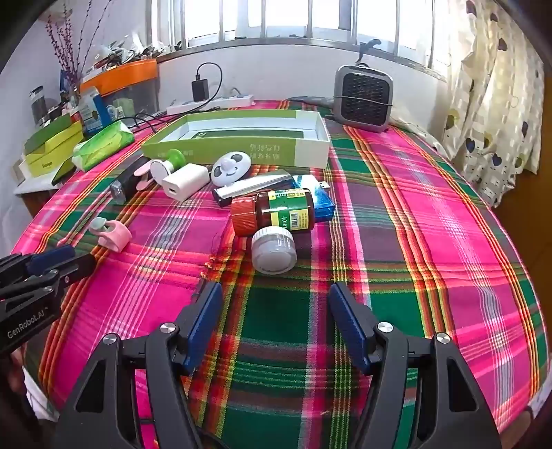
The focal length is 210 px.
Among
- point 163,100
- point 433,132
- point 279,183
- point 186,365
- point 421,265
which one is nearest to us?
point 186,365

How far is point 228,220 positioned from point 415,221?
173 millimetres

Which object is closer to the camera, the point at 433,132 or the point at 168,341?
the point at 168,341

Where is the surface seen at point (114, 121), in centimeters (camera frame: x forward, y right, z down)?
(47.2, -52.0, -36.0)

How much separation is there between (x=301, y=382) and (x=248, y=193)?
155mm

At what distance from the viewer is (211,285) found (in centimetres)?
10.7

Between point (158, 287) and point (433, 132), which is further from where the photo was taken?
point (433, 132)

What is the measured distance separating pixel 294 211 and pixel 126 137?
412 mm

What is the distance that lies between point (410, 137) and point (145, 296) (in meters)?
0.542

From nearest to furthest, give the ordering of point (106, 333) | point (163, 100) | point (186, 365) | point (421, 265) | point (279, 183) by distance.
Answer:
point (186, 365)
point (106, 333)
point (421, 265)
point (279, 183)
point (163, 100)

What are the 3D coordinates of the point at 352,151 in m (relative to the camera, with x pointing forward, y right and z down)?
(0.279, 0.112, -0.117)

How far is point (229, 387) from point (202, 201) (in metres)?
0.158

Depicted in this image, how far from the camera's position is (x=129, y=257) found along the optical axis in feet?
0.466

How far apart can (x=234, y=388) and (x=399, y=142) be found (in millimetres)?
444

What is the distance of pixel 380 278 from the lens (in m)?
0.131

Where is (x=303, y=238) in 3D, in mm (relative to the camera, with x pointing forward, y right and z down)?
(158, 21, 5)

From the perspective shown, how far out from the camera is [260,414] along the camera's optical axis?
7.4cm

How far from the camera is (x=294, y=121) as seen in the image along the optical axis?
0.324 m

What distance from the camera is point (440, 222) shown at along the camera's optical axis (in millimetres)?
171

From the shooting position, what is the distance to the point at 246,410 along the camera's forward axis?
0.076 meters

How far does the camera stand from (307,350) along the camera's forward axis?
0.327ft

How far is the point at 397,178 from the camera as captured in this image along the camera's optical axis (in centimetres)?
22.8
